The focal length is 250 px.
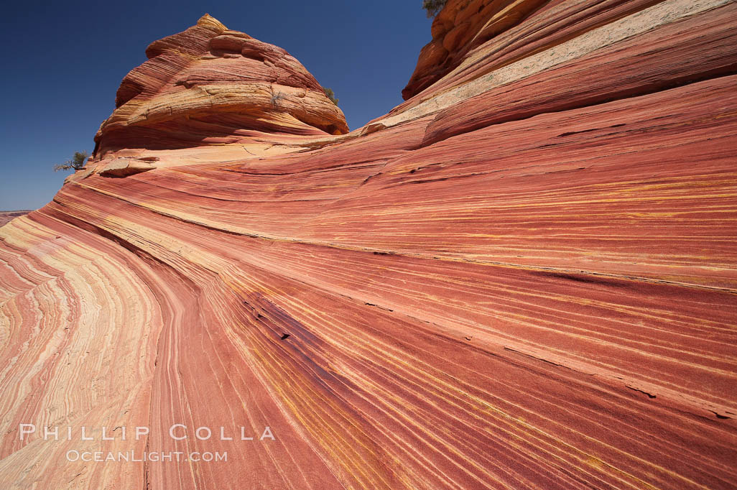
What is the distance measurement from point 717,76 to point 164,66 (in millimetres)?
20722

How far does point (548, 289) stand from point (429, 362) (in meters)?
1.07

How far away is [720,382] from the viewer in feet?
3.88

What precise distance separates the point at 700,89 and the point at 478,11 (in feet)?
39.4

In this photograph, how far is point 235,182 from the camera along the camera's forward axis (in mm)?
7640

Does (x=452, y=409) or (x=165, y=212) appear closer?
(x=452, y=409)

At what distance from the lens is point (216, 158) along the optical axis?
10.2 m

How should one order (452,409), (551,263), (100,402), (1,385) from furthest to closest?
(1,385) > (100,402) > (551,263) > (452,409)

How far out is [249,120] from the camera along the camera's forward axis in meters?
13.2

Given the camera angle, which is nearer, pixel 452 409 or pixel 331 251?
pixel 452 409

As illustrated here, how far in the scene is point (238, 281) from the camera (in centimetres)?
376

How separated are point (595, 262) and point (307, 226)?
410 centimetres

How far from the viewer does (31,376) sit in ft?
10.4

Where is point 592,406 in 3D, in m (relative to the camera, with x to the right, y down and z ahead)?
(1.14, 0.82, 1.29)

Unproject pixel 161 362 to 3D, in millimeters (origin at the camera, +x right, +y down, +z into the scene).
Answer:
(-2369, 1348, 2864)

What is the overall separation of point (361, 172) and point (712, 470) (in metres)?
5.46

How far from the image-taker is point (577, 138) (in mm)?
3033

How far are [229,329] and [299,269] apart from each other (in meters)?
1.14

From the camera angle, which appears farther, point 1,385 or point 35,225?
point 35,225

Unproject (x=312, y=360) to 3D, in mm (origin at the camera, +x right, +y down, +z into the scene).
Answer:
(-481, 998, 2175)

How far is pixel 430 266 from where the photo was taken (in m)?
2.68

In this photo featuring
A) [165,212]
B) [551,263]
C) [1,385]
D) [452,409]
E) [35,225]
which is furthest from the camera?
[35,225]

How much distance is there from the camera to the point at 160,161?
1033cm
